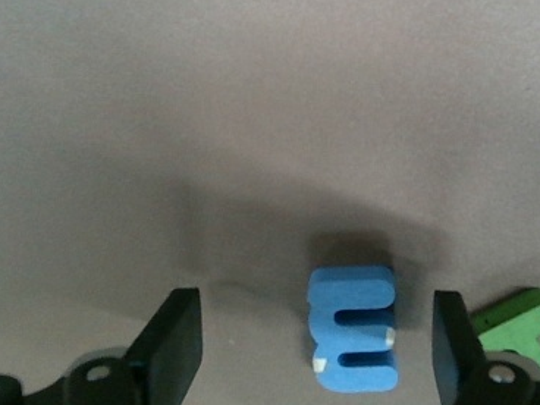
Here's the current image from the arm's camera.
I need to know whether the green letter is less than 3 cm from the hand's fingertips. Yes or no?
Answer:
No
